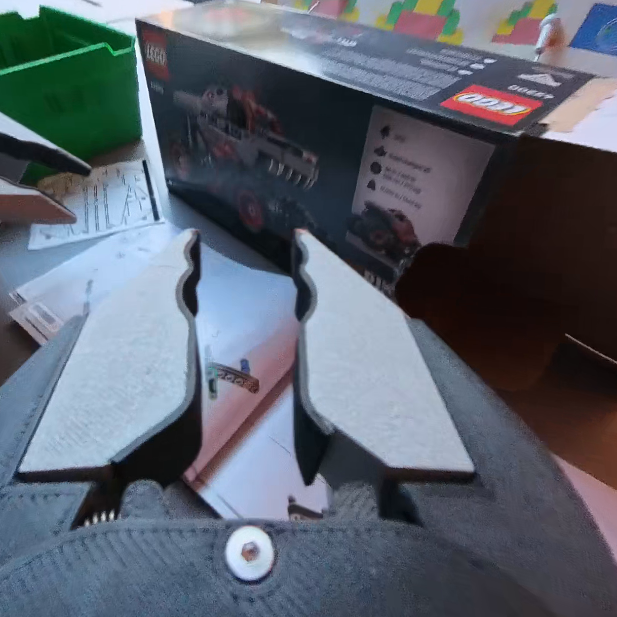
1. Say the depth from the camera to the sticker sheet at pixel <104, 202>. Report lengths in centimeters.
33.9cm
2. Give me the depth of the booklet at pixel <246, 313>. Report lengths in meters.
0.239m
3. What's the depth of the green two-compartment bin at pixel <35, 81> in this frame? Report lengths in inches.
11.7in
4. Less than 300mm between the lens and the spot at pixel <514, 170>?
yes
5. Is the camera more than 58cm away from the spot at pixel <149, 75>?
no
